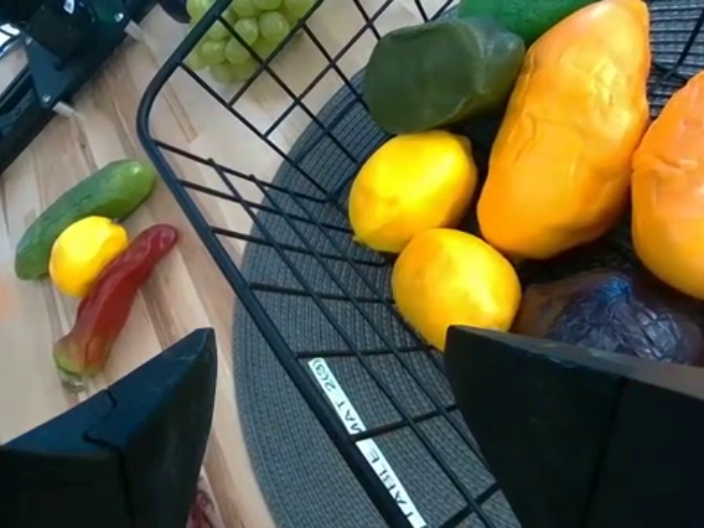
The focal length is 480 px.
Which side of the cucumber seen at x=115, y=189, left or right in the image, would need padding to protect it from a sideways knock against the yellow lemon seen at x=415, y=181?
A. left
B. right
=> B.
If one sentence says the produce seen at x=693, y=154 is not left of centre and another says the produce is not right of centre, which sentence is correct, the second or the first?
A. the second
B. the first
=> B.
If the camera panned left, would the cucumber's distance from the centre of the view grow?
A. no
B. yes
=> A.
Measuring the yellow lemon's sideways offset from the gripper along the camera's left-to-right axis, is it negative or positive?
A. negative
B. positive
=> B.
In normalised coordinates running from -1 at the left edge to +1 at the right edge, is the produce's horizontal coordinate negative or positive?
A. negative
B. positive
=> B.
